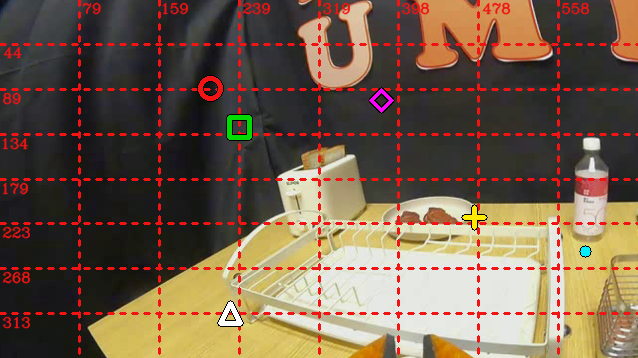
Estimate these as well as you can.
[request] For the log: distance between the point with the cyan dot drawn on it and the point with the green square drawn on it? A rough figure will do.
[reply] 111 cm or so.
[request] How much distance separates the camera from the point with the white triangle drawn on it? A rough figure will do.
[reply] That's 46 cm.
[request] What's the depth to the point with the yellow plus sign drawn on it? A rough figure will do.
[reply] Around 63 cm.
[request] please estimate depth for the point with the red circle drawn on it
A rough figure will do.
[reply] I'd say 107 cm.
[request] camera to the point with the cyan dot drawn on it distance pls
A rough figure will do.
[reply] It's roughly 37 cm from the lens.
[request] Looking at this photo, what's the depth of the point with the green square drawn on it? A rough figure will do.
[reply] Around 115 cm.
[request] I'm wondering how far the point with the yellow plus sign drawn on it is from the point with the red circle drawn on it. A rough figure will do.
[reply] Straight line: 97 cm.
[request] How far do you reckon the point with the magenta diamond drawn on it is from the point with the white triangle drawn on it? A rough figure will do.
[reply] ~73 cm
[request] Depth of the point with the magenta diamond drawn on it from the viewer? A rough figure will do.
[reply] Approximately 90 cm.
